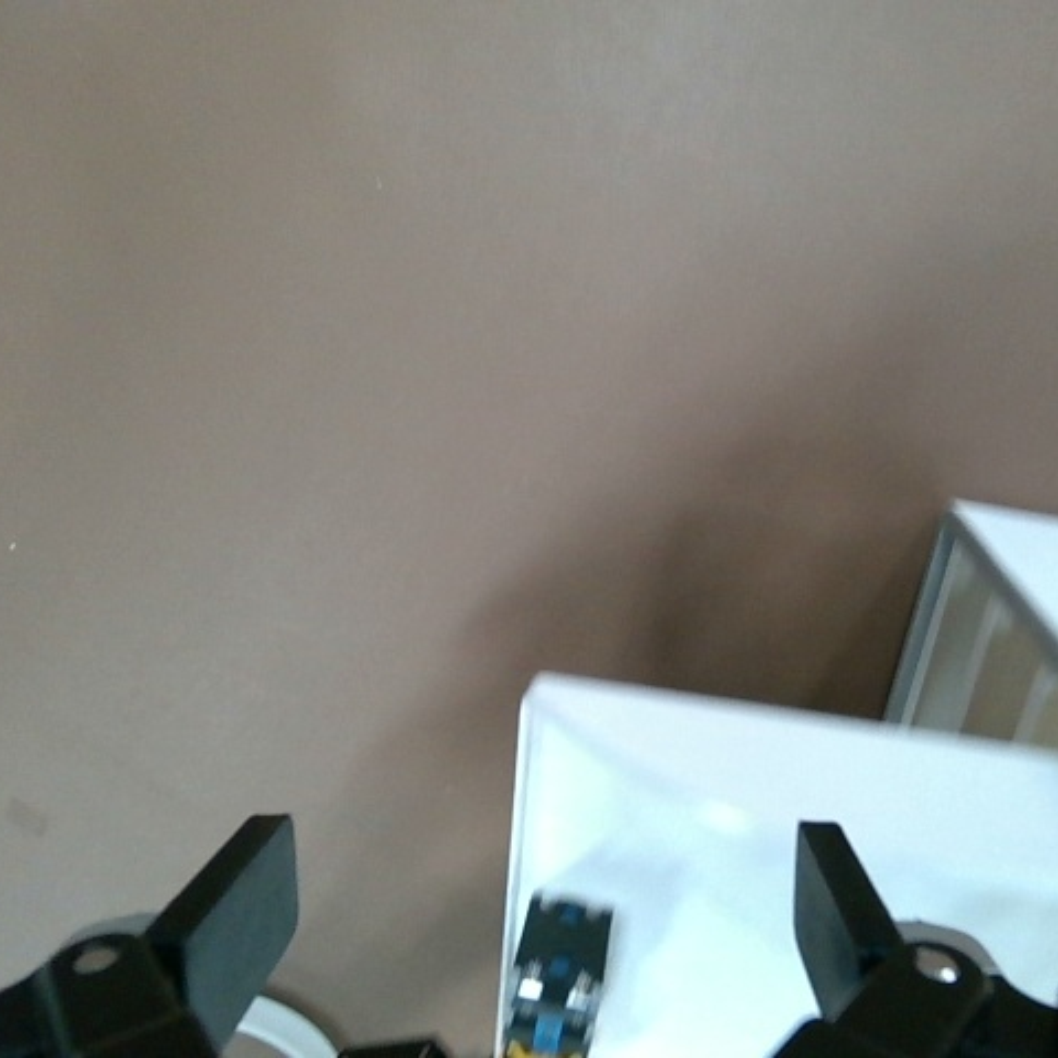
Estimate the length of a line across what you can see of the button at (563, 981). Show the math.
True size ≈ 2.9 cm
Opposite edges: (514, 973), (601, 988)
Apparent size = √((601 − 514)² + (988 − 973)²) = 88 px
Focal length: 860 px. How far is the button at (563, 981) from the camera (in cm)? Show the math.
Distance from the camera = focal length × true size / apparent size = 860 × 2.9 / 88 = 28.3 cm
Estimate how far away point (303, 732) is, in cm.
54.1
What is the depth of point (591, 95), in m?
0.392
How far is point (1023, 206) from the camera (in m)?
0.390
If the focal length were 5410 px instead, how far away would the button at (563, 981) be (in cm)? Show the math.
Distance from the camera = focal length × true size / apparent size = 5410 × 2.9 / 88 = 178.3 cm
